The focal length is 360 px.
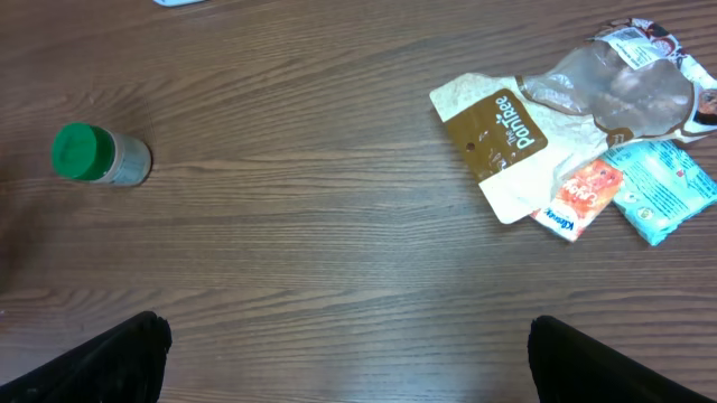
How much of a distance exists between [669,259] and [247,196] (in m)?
0.447

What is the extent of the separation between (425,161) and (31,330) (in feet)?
1.951

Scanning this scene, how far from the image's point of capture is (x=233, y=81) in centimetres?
46.8

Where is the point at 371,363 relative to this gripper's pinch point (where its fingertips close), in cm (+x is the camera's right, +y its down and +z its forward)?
(1.8, 14.3, 30.1)

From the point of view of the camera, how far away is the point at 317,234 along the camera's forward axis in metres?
0.423

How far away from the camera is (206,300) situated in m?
0.450

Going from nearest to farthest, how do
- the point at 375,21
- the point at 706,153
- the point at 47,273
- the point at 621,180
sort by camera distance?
the point at 621,180, the point at 706,153, the point at 375,21, the point at 47,273

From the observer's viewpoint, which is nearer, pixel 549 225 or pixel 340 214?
pixel 549 225

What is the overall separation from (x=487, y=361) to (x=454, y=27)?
1.185ft

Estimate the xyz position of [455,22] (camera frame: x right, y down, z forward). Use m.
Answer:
(0.113, -0.200, 0.407)

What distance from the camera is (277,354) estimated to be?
16.62 inches

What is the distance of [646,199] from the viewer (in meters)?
0.324

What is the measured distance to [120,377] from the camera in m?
0.073

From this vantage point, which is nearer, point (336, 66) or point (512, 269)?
point (512, 269)

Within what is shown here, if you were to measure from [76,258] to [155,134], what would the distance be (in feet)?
0.683

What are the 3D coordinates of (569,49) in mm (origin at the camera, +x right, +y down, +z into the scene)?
(224, -157, 376)

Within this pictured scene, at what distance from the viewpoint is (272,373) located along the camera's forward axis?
1.382 ft

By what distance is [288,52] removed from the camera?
0.454 metres

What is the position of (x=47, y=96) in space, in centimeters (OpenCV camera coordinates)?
(-46.6, -15.6, 54.5)

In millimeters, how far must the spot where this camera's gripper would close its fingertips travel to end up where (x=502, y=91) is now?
299

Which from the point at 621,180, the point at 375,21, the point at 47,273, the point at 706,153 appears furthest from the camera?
the point at 47,273

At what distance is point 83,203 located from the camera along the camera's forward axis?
1.674 feet

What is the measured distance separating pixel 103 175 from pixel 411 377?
0.421 m

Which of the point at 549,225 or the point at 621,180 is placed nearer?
the point at 621,180

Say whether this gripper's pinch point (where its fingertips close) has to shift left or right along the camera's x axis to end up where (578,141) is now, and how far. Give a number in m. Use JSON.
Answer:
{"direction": "right", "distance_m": 0.181}

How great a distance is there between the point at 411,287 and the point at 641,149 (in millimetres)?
254

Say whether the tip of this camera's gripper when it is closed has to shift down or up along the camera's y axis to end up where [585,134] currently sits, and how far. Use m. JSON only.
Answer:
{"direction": "up", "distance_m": 0.088}
